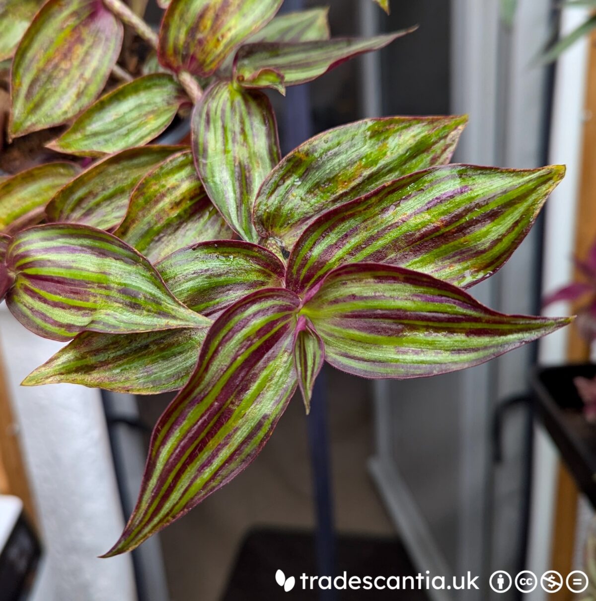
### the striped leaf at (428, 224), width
About 25mm across.

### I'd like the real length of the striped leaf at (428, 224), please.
It measures roughly 65mm.

